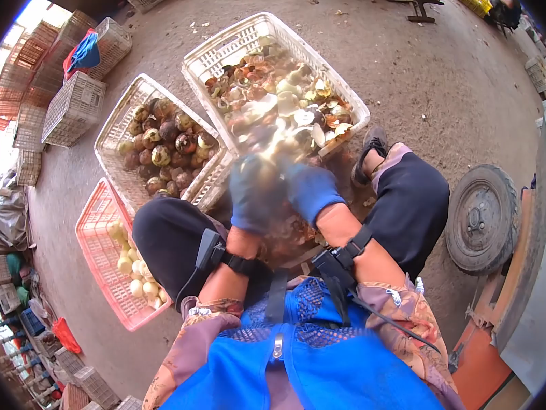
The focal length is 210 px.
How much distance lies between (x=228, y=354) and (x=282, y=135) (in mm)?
441

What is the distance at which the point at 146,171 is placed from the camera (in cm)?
67.8

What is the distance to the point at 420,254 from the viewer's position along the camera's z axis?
0.280m

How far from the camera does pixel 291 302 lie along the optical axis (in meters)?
0.323

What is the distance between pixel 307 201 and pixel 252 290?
24.0 centimetres

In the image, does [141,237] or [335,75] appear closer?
[141,237]

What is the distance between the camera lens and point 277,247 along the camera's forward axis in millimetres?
736

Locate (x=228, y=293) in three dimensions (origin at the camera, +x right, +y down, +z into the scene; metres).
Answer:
(-0.076, 0.152, 0.335)

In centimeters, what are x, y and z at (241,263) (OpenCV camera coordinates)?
(-5.4, 10.0, 34.7)

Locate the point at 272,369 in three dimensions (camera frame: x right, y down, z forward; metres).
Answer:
(-0.001, 0.164, 0.163)

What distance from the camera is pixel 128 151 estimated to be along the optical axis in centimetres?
65.8

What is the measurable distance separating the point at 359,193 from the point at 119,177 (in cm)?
85.0

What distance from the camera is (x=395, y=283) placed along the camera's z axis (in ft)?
0.845

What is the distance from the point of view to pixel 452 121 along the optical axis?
1.992 feet

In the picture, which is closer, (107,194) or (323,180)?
(323,180)

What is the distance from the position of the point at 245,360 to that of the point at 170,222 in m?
0.250

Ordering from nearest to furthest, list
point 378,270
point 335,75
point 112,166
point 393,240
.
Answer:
point 378,270 → point 393,240 → point 335,75 → point 112,166

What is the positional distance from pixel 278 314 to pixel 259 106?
49.2 cm

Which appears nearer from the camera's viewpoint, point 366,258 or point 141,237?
point 366,258

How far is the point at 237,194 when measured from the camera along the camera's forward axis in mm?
357

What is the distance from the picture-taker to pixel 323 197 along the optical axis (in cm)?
34.3

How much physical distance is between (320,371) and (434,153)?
0.859 m

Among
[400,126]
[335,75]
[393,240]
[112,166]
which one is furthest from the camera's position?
[400,126]
